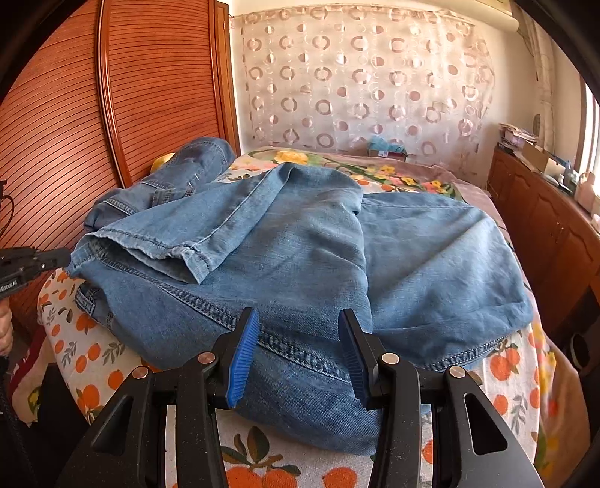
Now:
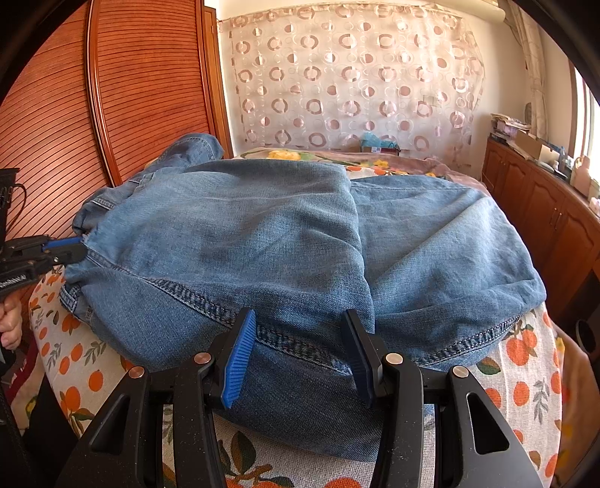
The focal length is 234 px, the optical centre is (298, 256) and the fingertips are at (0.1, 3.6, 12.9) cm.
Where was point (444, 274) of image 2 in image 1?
[439, 295]
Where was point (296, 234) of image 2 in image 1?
[307, 253]
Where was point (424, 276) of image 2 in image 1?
[420, 295]
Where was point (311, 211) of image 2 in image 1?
[321, 232]
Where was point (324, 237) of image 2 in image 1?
[332, 257]
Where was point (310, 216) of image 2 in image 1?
[320, 236]
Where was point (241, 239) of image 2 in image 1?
[256, 254]
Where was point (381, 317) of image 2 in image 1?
[380, 331]
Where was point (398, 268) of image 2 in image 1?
[397, 288]
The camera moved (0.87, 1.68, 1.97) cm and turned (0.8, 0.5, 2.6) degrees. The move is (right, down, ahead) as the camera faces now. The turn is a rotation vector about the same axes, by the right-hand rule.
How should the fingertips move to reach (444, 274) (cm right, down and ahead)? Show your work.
Same point in image 1: (439, 295)
Lens distortion: too large to triangulate
Estimated depth ≈ 15.3 cm
Right of the camera ≈ 11.2 cm
Down from the camera ≈ 1.4 cm
From the fingertips = (right, down, depth) - fingertips = (11.2, 1.4, 15.3) - (0.1, 3.6, 12.9) = (11.1, -2.2, 2.4) cm
If I closed now, would that point be between the fingertips? no
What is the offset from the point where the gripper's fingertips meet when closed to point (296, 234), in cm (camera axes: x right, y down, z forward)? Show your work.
Same point in image 1: (307, 253)
Lens distortion: small
Without the rotation = (307, 253) rotated by (-0.8, -0.5, -2.6) degrees = (305, 256)
Disparity in y = 256 - 234 = 22 px
Pixels from centre = 256 - 256 = 0 px
Depth = (focal length · move down - pixels from centre · move ahead) / disparity = (234 · 1.68 - 0 · 1.97) / 22 = (393.12 - 0) / 22 = 393.12 / 22 = 17.9 cm
Right of the camera = (x - centre x) · depth / focal length = (296 - 298) · 17.9 / 234 = -0.2 cm
Down from the camera = (y - centre y) · depth / focal length = (234 - 256) · 17.9 / 234 = -1.7 cm
From the fingertips = (right, down, depth) - fingertips = (-0.2, -1.7, 17.9) - (0.1, 3.6, 12.9) = (-0.3, -5.3, 5.0) cm
If I closed now, would that point be between the fingertips? no
